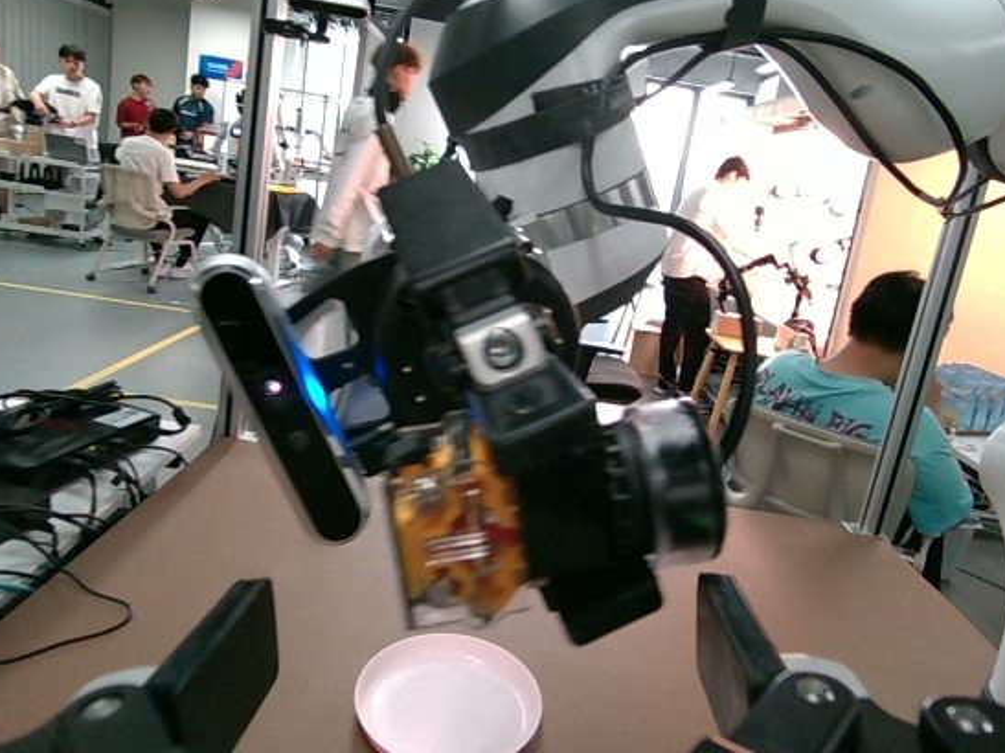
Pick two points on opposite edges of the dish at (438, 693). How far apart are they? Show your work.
Actual size ≈ 18.6 cm
Opposite edges: (355, 693), (539, 693)
Size in the image = 539 − 355 = 184 px
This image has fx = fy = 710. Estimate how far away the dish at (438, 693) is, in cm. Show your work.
Depth = focal length × actual size ÷ size in the image = 710 × 18.6 ÷ 184 = 71.8 cm
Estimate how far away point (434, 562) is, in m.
0.210
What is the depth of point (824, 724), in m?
0.097
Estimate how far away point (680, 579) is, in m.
1.044
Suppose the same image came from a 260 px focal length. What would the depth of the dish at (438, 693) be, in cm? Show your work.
Depth = focal length × actual size ÷ size in the image = 260 × 18.6 ÷ 184 = 26.3 cm
